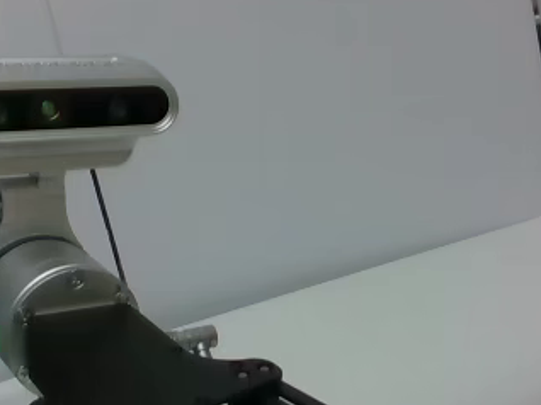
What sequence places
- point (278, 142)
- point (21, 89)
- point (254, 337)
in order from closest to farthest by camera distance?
point (21, 89), point (254, 337), point (278, 142)

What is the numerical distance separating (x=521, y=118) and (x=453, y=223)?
108 millimetres

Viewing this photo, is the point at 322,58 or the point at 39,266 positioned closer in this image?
the point at 39,266

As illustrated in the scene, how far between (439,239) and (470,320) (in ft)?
0.714

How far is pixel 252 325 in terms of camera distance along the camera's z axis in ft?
2.667

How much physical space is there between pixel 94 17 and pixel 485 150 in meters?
0.354

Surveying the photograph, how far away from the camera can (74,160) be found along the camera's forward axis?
1.298 feet

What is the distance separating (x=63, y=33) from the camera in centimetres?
82.5

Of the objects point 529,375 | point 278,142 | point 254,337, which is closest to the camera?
point 529,375

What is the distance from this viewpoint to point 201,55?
85.1 centimetres

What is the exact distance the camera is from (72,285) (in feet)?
1.309

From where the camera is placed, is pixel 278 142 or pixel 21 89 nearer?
pixel 21 89

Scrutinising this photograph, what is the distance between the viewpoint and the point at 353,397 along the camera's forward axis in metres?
0.620

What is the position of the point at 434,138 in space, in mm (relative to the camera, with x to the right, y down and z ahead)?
(142, -55, 905)

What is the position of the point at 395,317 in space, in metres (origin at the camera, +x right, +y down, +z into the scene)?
(0.092, 0.084, 0.752)

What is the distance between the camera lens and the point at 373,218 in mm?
905

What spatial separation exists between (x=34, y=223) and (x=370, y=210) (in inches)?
19.98

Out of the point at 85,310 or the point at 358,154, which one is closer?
the point at 85,310

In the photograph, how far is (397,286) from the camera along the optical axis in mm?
829

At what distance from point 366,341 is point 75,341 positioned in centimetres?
37.3

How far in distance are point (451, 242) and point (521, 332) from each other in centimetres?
26.3

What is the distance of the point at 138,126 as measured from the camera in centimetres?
39.2

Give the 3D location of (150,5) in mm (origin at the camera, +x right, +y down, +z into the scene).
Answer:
(-96, -157, 836)
